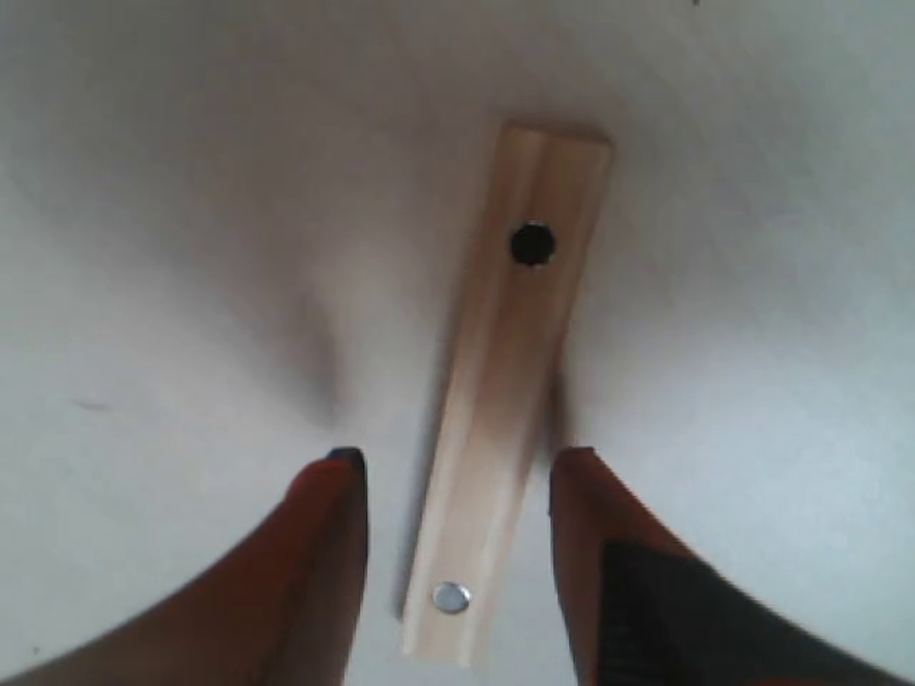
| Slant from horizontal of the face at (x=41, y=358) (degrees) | 0 degrees |
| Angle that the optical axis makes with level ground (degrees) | 66 degrees |
